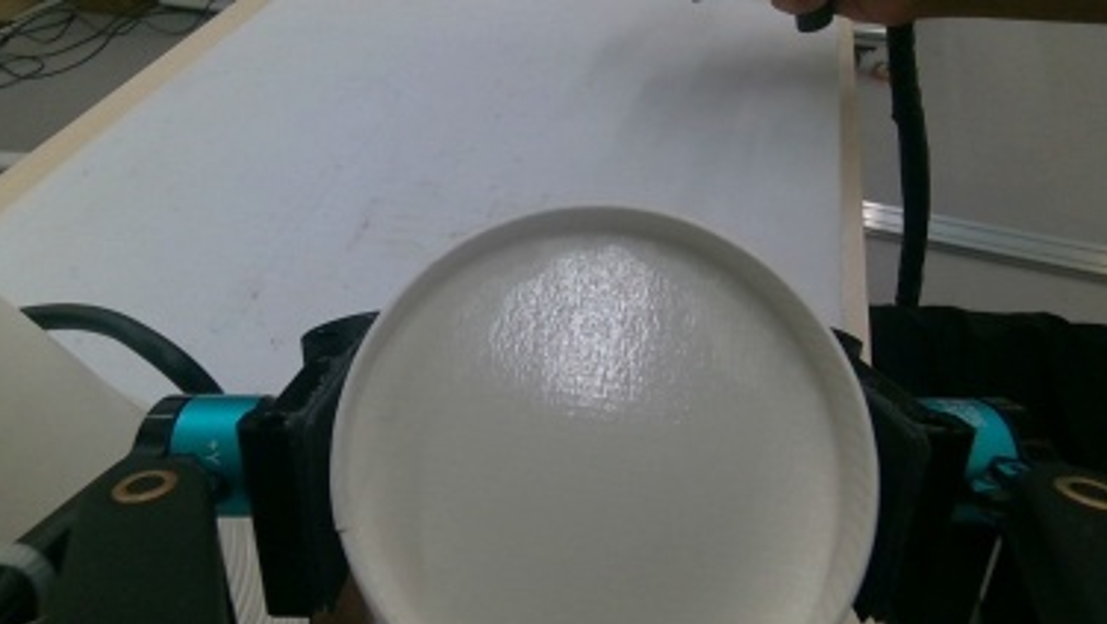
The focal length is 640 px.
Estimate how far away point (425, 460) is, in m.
0.08
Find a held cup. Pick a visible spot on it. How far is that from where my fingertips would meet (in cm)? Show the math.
Where the fingertips would meet: pixel (569, 395), depth ≈ 11.4 cm
Held cup: pixel (599, 475), depth ≈ 7.6 cm
Ahead = object depth - fingertip depth = 7.6 - 11.4 = -3.8 cm
Right of the fingertips ≈ 0.0 cm
Down from the fingertips ≈ 0.7 cm
Total distance = √(ahead² + right² + down²) = √((-3.8)² + 0.0² + 0.7²) = 3.9 cm
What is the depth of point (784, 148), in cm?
39.9
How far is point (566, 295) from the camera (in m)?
0.08
